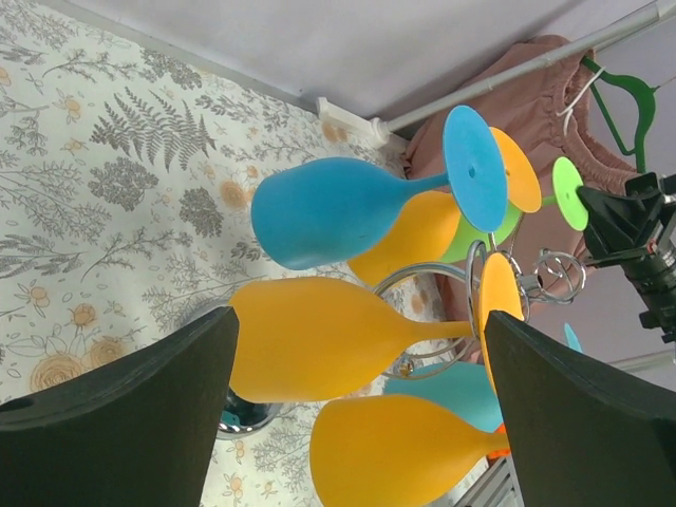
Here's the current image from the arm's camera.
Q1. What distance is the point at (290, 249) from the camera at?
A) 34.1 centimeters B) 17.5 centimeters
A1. A)

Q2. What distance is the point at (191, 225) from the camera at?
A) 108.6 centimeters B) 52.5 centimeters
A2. B)

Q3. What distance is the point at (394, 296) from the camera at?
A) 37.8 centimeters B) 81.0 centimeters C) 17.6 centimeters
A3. B)

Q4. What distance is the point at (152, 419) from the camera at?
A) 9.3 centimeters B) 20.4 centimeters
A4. A)

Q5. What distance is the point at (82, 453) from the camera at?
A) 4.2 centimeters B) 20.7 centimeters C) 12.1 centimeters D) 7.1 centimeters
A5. D)

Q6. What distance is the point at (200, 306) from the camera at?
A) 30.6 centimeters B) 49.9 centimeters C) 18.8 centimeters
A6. B)

